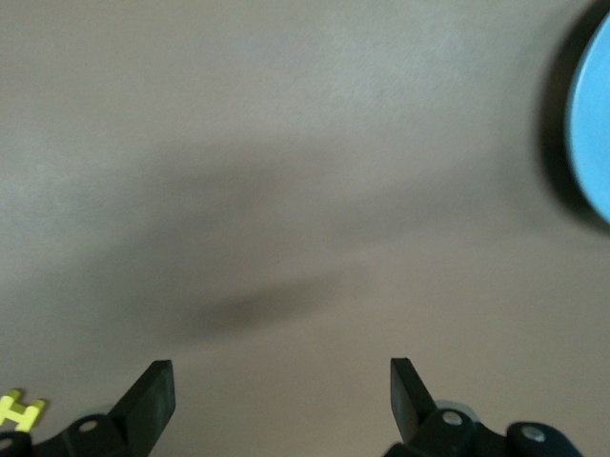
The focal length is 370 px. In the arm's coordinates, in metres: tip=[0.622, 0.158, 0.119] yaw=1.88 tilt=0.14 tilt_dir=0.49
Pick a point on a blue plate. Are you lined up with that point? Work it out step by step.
Blue plate: pixel (592, 143)
Spot straight below the gripper: (286, 267)
Offset right in the image ≈ 0.220 m
Offset up in the image ≈ 0.090 m
Image right, in the arm's axes = (cos(yaw), sin(yaw)) = (cos(1.88), sin(1.88)) = (-0.304, 0.953)
Image up, in the arm's axes = (-sin(yaw), cos(yaw)) = (-0.953, -0.304)
Move = offset right * image right + offset up * image up = 0.220 * (-0.304, 0.953) + 0.090 * (-0.953, -0.304) = (-0.153, 0.182) m
Target = tip + move = (0.622, 0.158) + (-0.153, 0.182) = (0.469, 0.340) m
Length of the move = sqrt((-0.153)^2 + 0.182^2) = 0.238 m
Lined up (within 0.02 m)? 0.238 >= 0.02, so no
